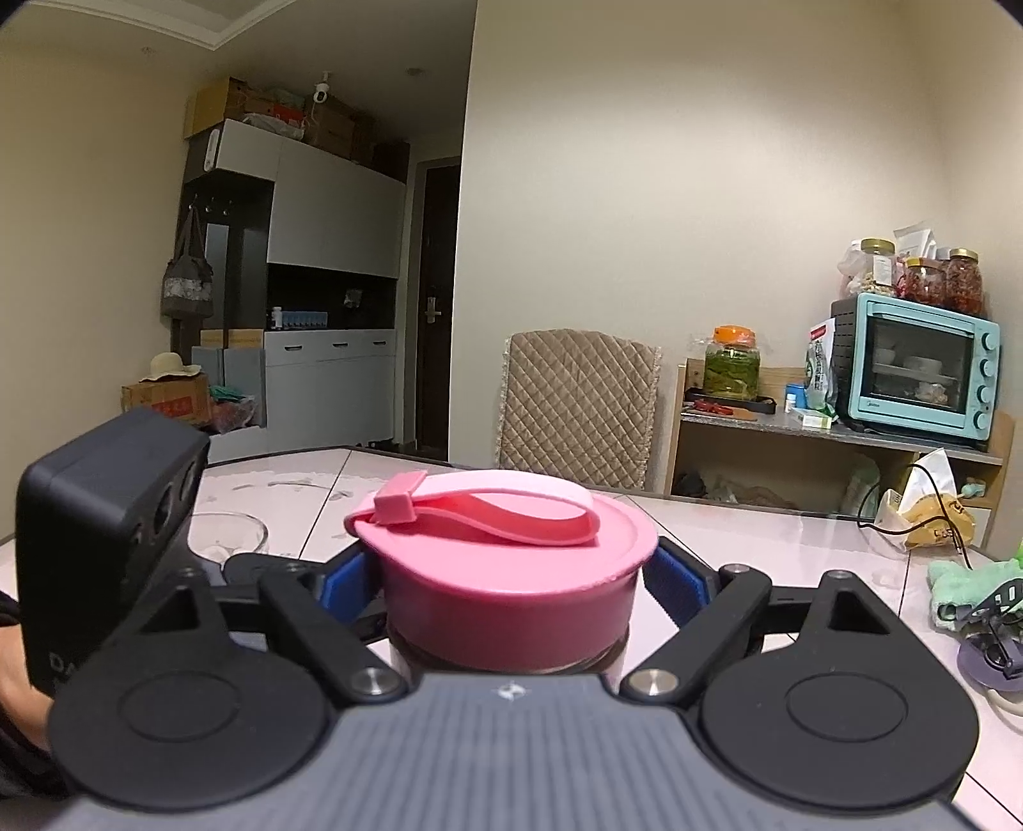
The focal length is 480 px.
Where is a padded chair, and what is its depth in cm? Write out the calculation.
Pixel: (575, 396)
Edges: (502, 400), (655, 415)
Size in the image = √((655 - 502)² + (415 - 400)²) = 154 px
Actual size ≈ 41.4 cm
Distance = focal length × actual size / size in the image = 480 × 41.4 / 154 = 129.0 cm
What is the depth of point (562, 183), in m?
1.313
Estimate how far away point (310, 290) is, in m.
2.647
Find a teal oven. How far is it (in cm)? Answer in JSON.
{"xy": [921, 371], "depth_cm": 81.5}
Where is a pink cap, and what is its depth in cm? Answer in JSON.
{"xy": [511, 575], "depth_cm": 10.9}
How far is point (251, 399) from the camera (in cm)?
219.1
